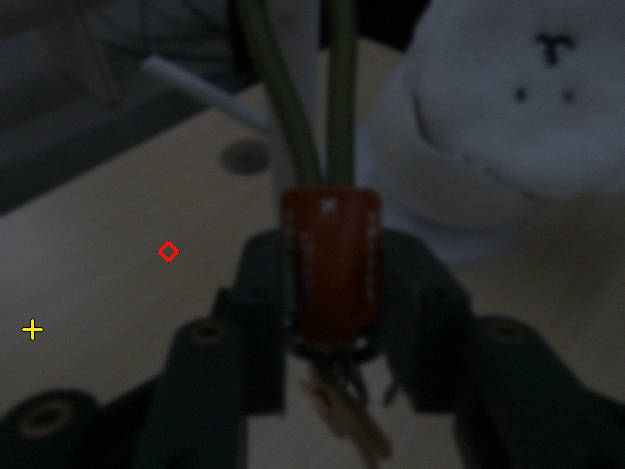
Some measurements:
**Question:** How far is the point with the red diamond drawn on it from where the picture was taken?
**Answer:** about 30 centimeters

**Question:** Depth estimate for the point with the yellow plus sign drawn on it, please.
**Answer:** about 26 centimeters

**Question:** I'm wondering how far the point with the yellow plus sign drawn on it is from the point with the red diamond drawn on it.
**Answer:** about 10 centimeters

